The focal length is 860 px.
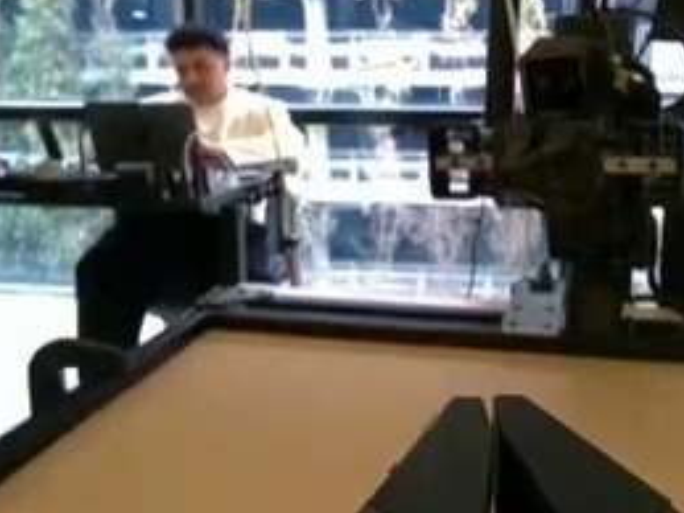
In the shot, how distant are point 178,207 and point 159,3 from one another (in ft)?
4.511

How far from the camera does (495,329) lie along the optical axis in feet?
2.476

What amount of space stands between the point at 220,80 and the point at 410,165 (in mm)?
843

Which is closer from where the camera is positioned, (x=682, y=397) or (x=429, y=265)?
(x=682, y=397)

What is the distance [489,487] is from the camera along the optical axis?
0.261ft

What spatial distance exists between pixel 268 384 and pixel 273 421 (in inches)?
2.75

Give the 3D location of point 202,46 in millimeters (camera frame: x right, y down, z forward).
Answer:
(-382, -578, 2411)

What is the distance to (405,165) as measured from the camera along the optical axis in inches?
119.73

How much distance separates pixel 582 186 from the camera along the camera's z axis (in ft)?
1.795

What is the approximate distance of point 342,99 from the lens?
9.982 feet

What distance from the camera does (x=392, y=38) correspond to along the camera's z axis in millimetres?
2969

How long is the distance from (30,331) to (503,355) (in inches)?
112.58

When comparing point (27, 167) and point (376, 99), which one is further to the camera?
point (376, 99)

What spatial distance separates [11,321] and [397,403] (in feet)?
9.937

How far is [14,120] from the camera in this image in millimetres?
2905

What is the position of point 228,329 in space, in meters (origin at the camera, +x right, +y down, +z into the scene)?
(-0.106, 0.069, 0.817)

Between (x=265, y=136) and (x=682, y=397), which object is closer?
(x=682, y=397)

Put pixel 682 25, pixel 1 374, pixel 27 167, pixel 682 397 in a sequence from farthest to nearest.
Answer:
pixel 1 374 > pixel 27 167 > pixel 682 25 > pixel 682 397

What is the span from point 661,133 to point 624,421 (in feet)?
0.685

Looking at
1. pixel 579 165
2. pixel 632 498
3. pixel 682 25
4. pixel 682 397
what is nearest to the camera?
pixel 632 498

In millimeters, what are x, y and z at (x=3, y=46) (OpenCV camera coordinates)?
(-1253, -780, 3296)

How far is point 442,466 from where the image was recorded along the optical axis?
0.269ft

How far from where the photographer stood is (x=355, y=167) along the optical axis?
10.091 feet
